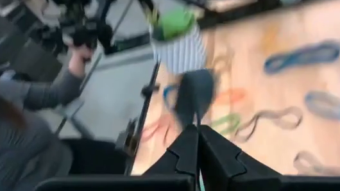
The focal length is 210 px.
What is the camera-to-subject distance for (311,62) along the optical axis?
0.449 meters

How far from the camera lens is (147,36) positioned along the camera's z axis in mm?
811

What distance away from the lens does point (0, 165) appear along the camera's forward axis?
23.46 inches

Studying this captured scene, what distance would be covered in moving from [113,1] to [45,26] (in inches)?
14.52

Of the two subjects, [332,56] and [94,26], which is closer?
[332,56]

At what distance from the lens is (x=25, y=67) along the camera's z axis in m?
2.913

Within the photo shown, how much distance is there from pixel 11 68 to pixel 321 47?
3.385 meters

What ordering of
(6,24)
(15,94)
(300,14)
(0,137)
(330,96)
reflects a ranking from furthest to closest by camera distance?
(6,24)
(15,94)
(0,137)
(300,14)
(330,96)

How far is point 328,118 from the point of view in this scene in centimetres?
36.4

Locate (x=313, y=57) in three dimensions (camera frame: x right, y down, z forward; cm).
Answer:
(32.2, -8.6, 45.4)

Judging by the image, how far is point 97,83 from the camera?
2560 mm

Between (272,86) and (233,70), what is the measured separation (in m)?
0.111

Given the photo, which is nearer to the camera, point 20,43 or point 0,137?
point 0,137

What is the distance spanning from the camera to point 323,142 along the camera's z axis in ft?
1.130

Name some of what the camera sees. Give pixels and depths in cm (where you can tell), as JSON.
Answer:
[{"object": "black rubber band", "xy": [194, 99]}, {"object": "grey sleeve", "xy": [50, 95], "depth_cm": 81.7}]

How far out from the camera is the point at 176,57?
0.538m

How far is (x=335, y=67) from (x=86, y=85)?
2.646 meters

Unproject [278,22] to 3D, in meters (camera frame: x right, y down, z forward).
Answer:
(0.303, -0.206, 0.573)
